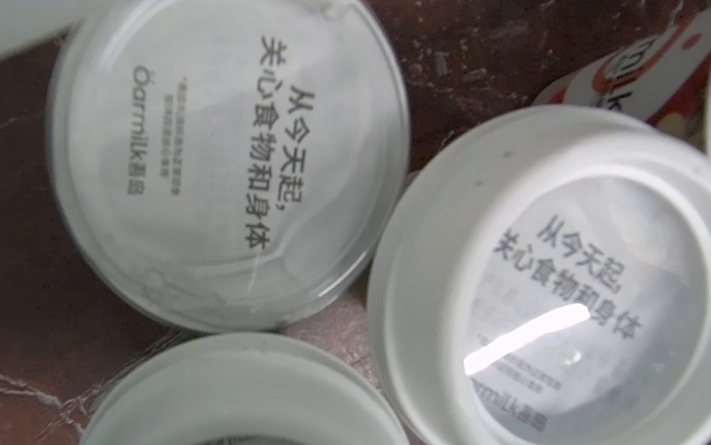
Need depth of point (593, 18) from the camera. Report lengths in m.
0.184 m
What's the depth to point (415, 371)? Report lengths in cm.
9.4 cm
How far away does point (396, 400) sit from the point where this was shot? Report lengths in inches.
4.0 in
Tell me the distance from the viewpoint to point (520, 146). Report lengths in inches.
3.7 in
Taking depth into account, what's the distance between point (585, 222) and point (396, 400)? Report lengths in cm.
4.8 cm
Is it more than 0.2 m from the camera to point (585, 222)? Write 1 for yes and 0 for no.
0
